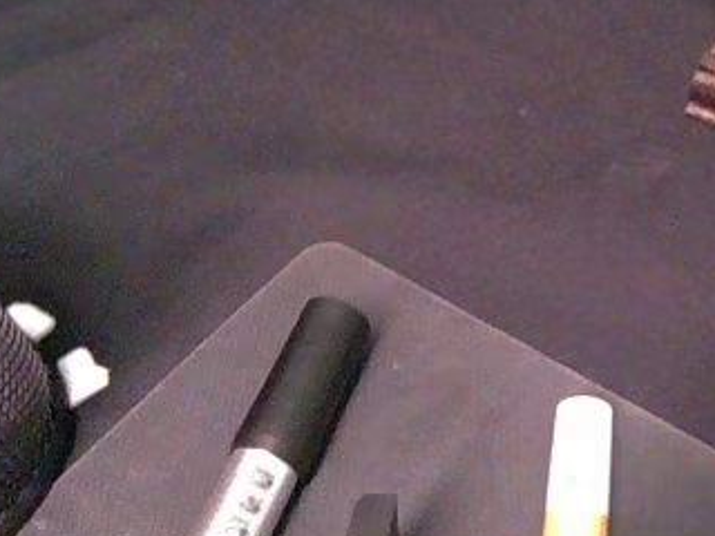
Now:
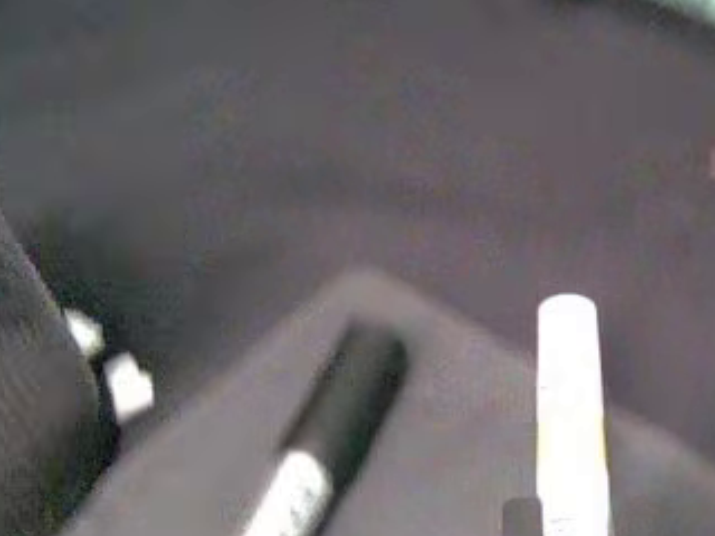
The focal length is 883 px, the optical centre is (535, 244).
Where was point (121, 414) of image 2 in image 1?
[76, 403]
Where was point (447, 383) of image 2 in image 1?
[414, 357]
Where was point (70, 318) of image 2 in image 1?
[13, 313]
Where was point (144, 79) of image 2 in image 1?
[89, 42]
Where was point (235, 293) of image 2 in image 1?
[191, 270]
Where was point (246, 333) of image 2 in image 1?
[204, 313]
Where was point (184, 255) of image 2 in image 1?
[136, 232]
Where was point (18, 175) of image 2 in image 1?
out of view
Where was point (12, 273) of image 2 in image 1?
out of view
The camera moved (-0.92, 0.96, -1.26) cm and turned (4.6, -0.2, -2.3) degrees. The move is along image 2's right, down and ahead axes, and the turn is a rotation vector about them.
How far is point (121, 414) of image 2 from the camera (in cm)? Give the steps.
Same point in image 1: (76, 403)
Lens distortion: small
Corrected for the turn = (76, 403) rotated by (-4.6, 0.2, 2.3) degrees = (65, 458)
Parallax in x = 65 - 121 = -56 px
Pixels from centre = 65 - 535 = -470 px
Depth = (focal length * move right - pixels from centre * move ahead) / parallax = (883 * (-0.92) - (-470) * (-1.26)) / (-56) = (-812.36 - 592.2) / (-56) = -1404.56 / (-56) = 25.1 cm
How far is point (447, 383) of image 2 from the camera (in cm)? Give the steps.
Same point in image 1: (414, 357)
Lens distortion: small
Corrected for the turn = (414, 357) rotated by (-4.6, 0.2, 2.3) degrees = (410, 425)
Parallax in y = 425 - 383 = 42 px
Pixels from centre = 425 - 244 = 181 px
Depth = (focal length * move down - pixels from centre * move ahead) / parallax = (883 * 0.96 - 181 * (-1.26)) / 42 = (847.68 - (-228.06)) / 42 = 1075.74 / 42 = 25.6 cm
